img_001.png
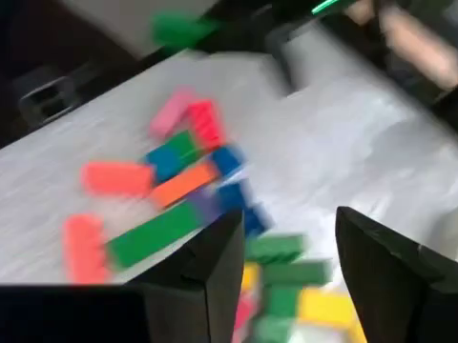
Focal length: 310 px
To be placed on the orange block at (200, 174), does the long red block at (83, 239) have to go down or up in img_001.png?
up
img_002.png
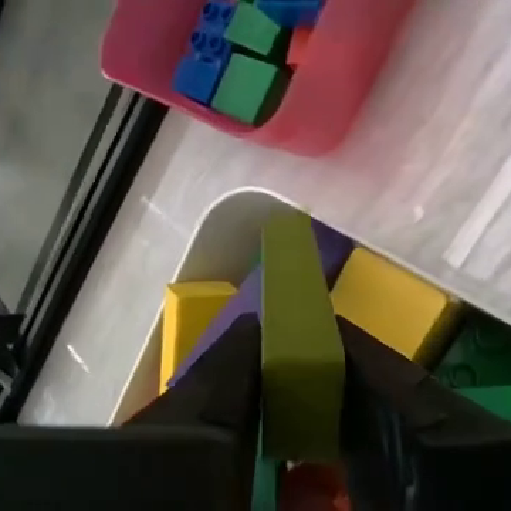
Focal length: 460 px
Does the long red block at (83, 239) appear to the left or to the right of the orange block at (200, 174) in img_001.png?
left
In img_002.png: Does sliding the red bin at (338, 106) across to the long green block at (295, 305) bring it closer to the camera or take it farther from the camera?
closer
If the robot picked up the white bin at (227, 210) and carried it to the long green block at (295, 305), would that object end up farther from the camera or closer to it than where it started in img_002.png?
closer
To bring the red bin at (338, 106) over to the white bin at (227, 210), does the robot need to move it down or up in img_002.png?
down
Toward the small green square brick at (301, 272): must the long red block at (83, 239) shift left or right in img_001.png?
right
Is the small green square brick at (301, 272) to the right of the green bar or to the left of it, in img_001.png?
right
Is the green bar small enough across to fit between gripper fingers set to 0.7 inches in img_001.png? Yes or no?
no
